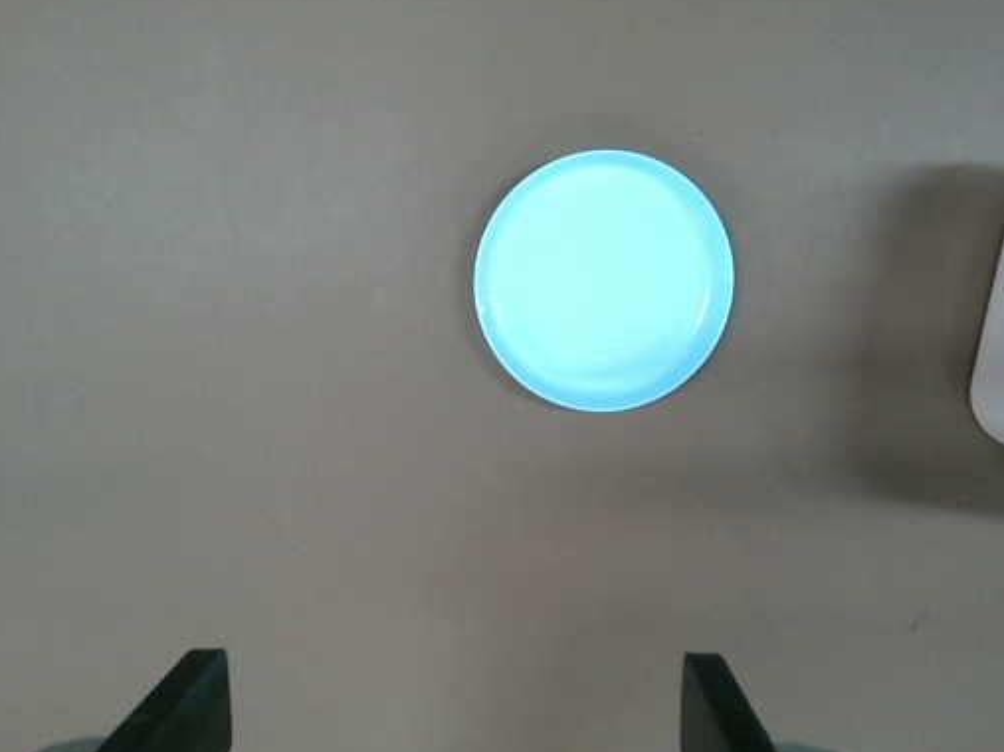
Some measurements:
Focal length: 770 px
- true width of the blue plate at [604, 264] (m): 0.186
